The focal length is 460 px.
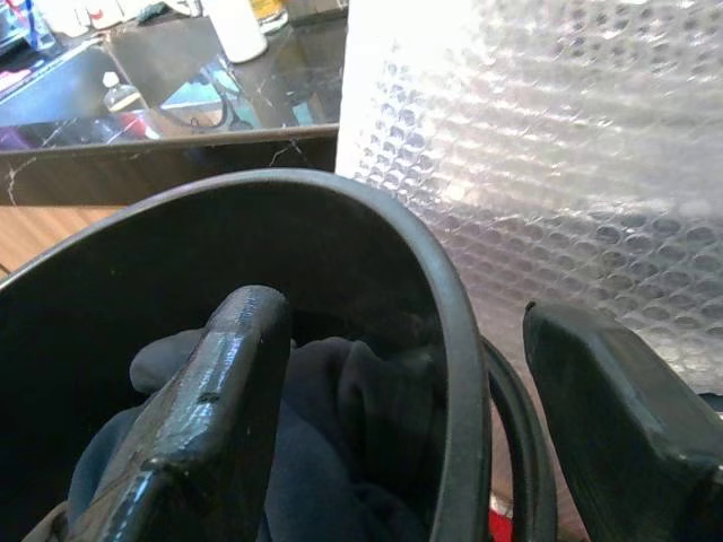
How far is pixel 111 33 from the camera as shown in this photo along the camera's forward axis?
96.3 cm

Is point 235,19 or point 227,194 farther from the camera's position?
point 235,19

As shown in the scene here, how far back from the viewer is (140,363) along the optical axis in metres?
0.25

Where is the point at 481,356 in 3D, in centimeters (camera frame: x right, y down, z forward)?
(3.1, 2.3, 12.5)

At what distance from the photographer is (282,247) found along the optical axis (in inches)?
10.57

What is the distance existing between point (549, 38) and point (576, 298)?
97mm

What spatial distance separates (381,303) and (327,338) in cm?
6.5

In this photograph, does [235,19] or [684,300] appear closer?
[684,300]

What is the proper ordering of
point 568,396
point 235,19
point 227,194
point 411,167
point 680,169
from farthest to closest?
point 235,19, point 227,194, point 411,167, point 680,169, point 568,396

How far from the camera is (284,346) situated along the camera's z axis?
0.306 ft

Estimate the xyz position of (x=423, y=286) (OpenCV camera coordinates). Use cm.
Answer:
(2.0, 0.5, 16.0)

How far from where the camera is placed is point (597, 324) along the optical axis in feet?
0.26

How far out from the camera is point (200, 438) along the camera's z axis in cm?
5.8

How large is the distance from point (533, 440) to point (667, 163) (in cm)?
9.1

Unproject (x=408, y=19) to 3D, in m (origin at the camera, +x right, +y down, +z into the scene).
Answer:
(0.015, -0.092, 0.168)

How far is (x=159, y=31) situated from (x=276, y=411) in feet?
3.27

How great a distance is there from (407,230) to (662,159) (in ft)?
0.27

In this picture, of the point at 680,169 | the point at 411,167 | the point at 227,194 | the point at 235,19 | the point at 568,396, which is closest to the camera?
the point at 568,396

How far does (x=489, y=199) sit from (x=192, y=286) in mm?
199

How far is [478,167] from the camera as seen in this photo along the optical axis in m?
0.18

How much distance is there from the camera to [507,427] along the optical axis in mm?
135

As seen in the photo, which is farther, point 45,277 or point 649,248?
point 45,277

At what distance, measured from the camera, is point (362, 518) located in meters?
0.16
